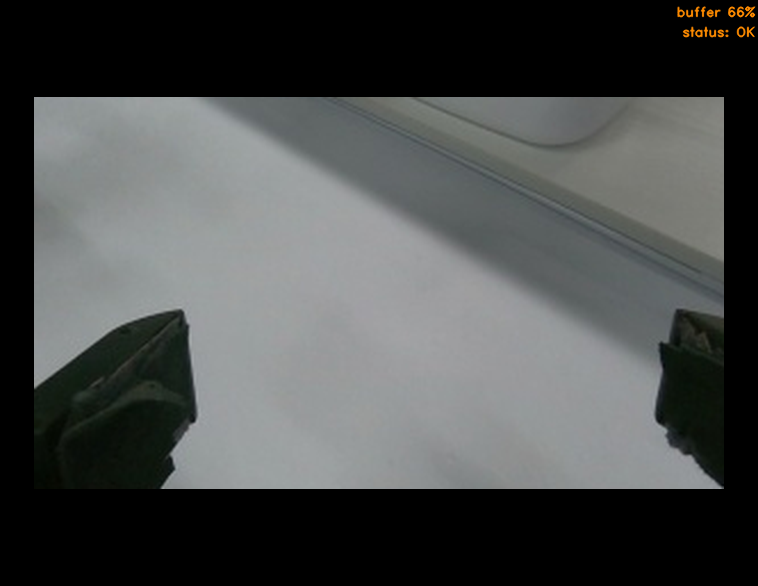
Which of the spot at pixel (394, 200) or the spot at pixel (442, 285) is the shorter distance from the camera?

the spot at pixel (442, 285)

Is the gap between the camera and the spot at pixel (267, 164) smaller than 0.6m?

yes

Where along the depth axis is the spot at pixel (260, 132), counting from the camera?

0.286m

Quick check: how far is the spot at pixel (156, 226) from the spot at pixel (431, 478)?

0.183m

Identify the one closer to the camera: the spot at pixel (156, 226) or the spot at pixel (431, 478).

the spot at pixel (431, 478)

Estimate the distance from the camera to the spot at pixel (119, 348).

0.076m

